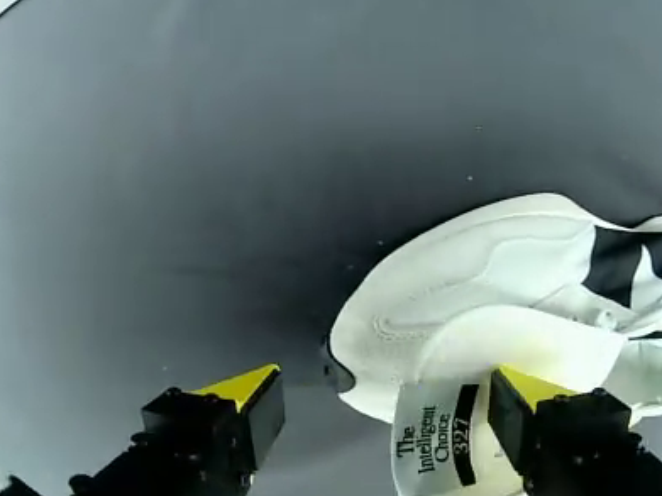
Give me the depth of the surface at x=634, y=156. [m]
About 0.160 meters from the camera.

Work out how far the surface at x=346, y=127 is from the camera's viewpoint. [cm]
Close to 16.9 centimeters.

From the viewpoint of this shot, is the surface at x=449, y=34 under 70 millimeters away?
No

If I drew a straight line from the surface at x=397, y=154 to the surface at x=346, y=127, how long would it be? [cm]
It comes to 2.9 centimeters.

